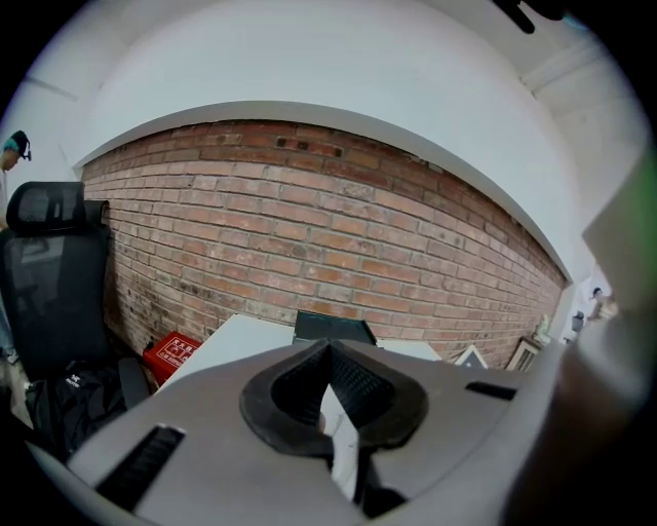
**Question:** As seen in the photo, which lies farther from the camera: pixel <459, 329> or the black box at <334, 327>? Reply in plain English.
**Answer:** Farther: pixel <459, 329>

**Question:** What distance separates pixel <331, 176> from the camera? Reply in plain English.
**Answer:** It's roughly 467 millimetres from the lens.

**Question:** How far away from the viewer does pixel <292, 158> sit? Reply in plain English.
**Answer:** That's 452 millimetres.

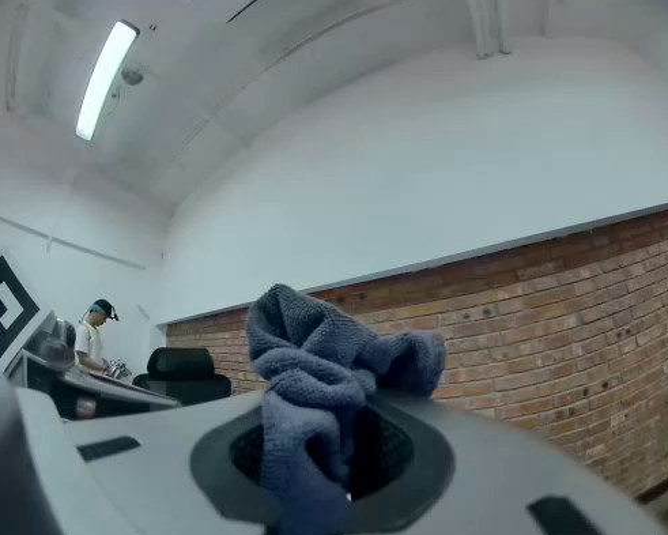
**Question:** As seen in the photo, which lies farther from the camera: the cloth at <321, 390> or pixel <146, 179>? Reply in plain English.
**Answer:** Farther: pixel <146, 179>

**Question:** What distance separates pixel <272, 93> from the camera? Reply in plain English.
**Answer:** It's roughly 1513 millimetres from the lens.

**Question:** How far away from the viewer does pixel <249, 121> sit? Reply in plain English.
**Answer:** That's 1730 millimetres.

